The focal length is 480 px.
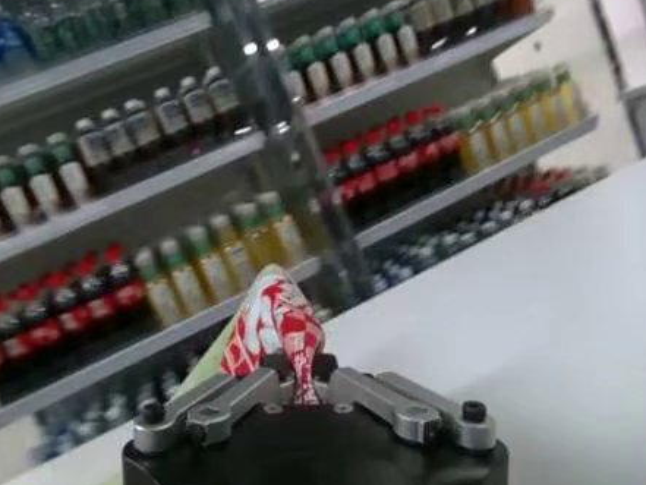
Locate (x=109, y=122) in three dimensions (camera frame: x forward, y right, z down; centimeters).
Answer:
(113.8, -52.8, -29.6)

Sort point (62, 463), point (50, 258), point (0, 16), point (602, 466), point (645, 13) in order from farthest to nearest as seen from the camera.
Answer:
point (645, 13)
point (50, 258)
point (0, 16)
point (62, 463)
point (602, 466)

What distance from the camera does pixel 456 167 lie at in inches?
56.77

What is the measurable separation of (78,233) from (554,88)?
4.849 ft

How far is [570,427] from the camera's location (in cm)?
26.5

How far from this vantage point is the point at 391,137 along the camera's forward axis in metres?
1.385

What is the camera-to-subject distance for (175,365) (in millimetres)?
1336

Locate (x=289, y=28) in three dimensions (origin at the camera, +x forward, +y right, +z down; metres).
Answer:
(1.524, -0.110, -0.676)

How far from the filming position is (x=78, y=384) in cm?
107.8

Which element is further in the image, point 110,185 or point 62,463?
point 110,185

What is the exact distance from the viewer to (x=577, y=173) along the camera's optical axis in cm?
156.7

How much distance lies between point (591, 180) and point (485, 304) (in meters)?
1.293

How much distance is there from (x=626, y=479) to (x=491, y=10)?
1.541 m

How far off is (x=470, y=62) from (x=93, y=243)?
4.731 ft

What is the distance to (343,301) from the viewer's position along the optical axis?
1243mm

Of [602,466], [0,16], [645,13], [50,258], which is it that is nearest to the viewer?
[602,466]

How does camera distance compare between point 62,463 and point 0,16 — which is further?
point 0,16

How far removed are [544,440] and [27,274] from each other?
143.0 centimetres

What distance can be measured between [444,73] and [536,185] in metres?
0.530

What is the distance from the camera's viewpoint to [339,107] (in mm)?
1310

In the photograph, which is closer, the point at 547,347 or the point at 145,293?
the point at 547,347

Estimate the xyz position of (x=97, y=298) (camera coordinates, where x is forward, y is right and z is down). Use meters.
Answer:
(1.114, -0.546, 0.135)

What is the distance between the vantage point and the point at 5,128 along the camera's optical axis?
4.042 ft
